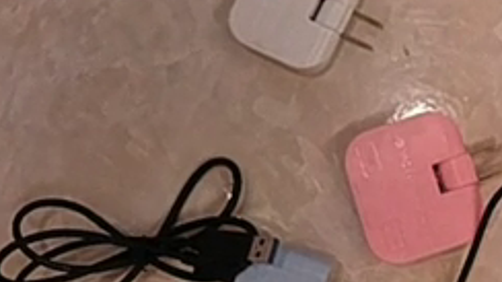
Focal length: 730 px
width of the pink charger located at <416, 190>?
About 5.9cm
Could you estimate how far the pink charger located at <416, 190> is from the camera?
About 32.9cm
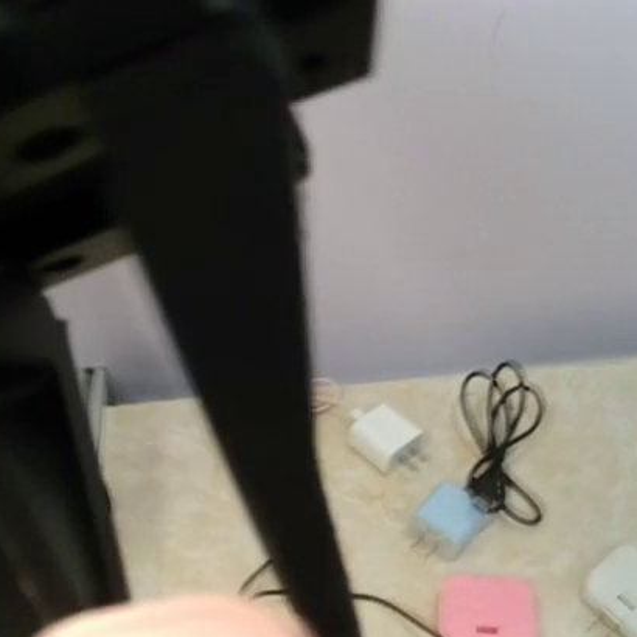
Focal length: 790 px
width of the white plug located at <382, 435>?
About 5.9cm
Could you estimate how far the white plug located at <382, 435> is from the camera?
About 61.0cm
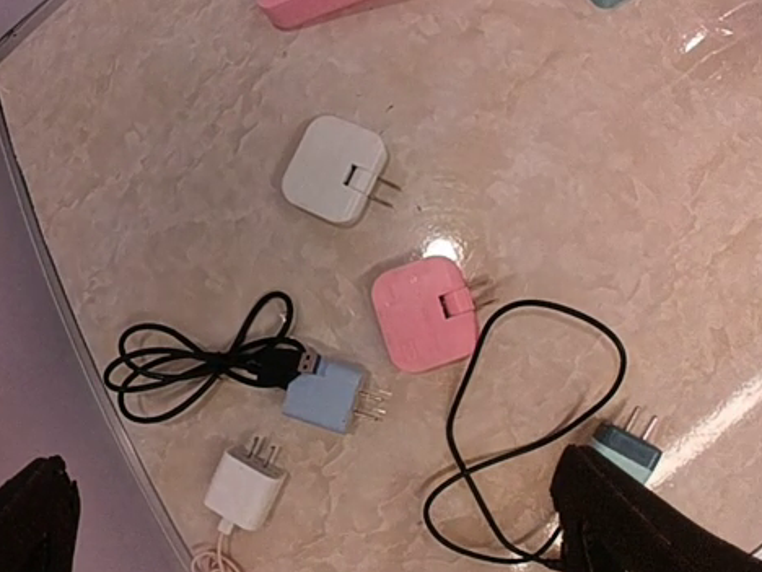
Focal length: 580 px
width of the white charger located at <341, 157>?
About 5.8cm
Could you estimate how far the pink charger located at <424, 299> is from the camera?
About 34.0cm
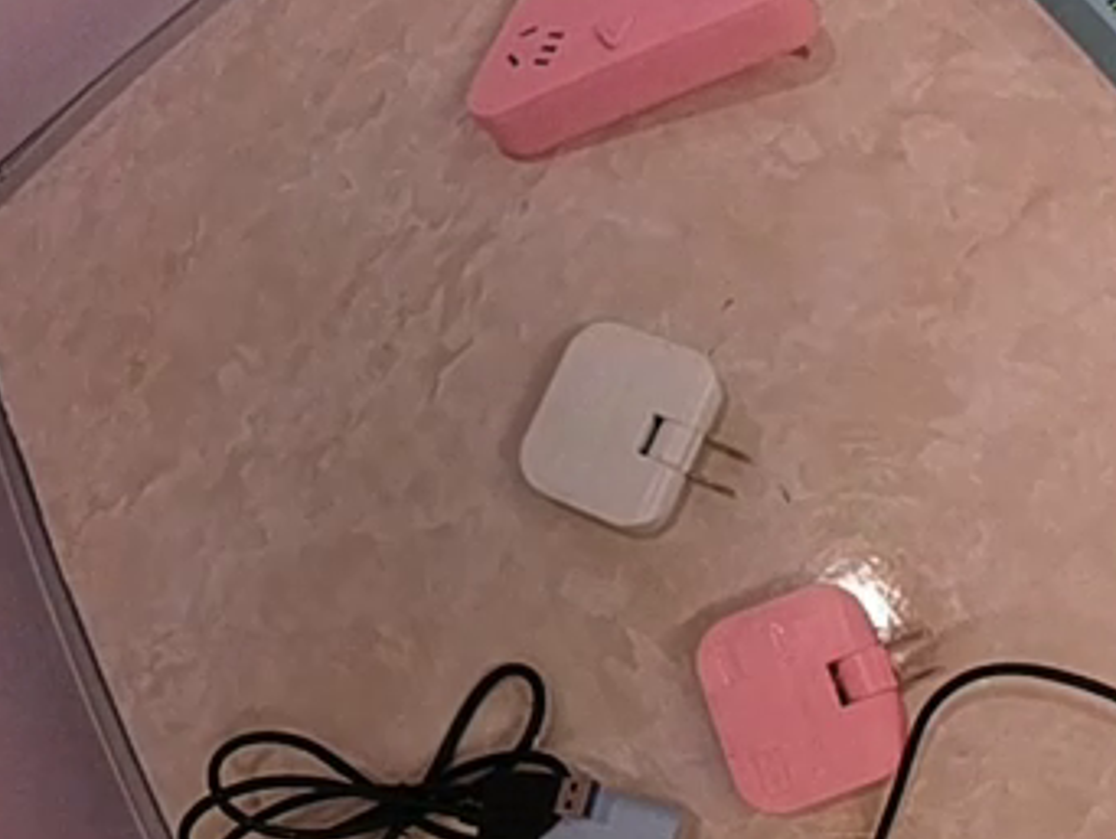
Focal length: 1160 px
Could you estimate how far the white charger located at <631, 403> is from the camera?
About 39.1cm
